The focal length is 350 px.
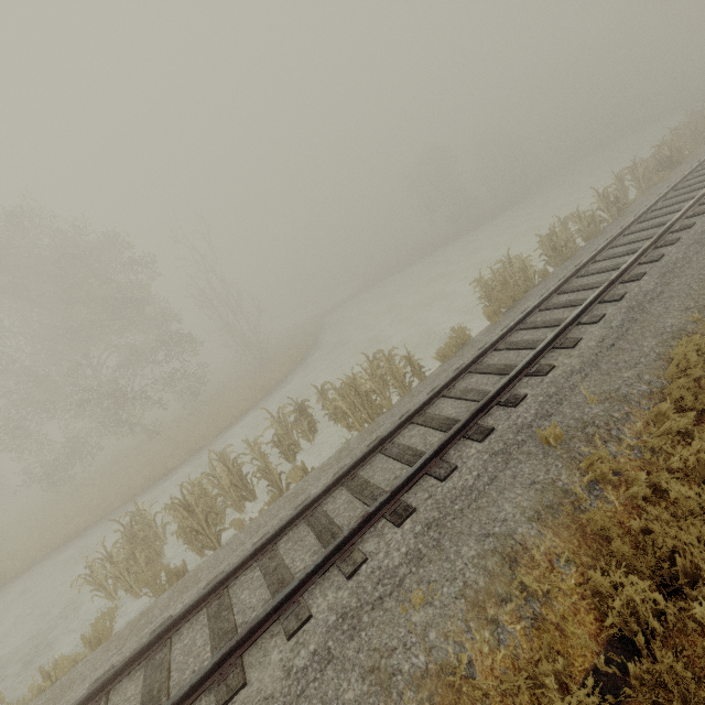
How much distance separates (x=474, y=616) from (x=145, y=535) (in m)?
9.41

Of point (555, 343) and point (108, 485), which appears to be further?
point (108, 485)

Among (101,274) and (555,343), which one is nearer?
(555,343)

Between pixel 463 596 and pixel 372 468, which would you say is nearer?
pixel 463 596

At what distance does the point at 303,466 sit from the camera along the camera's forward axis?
9.21m

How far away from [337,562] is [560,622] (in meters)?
2.82

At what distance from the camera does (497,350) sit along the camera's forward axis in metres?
8.78

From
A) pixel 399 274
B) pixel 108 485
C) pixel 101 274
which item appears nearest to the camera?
pixel 108 485

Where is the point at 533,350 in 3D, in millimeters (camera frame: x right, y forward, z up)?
(4032, 7844, 37)

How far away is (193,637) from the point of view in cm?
540

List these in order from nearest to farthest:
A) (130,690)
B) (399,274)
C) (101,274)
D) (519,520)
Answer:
(519,520) → (130,690) → (101,274) → (399,274)

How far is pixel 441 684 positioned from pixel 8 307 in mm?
32345

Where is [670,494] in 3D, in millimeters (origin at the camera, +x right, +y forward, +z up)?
(3552, 3939, -1582)

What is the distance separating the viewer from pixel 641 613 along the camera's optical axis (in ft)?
10.5

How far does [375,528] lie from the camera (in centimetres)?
547

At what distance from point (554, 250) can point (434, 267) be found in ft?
72.7

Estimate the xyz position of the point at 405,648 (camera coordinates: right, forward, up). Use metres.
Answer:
(0.58, 3.83, -3.21)

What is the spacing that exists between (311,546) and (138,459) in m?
19.9

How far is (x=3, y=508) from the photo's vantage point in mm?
33688

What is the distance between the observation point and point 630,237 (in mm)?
11062
